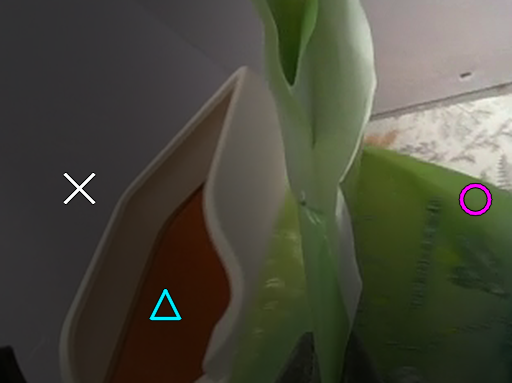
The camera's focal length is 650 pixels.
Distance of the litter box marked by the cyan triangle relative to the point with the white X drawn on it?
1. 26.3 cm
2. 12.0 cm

1

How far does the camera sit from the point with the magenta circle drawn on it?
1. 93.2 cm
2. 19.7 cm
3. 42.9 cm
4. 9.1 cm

2

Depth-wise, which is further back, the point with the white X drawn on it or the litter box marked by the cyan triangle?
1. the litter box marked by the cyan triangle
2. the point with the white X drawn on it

2

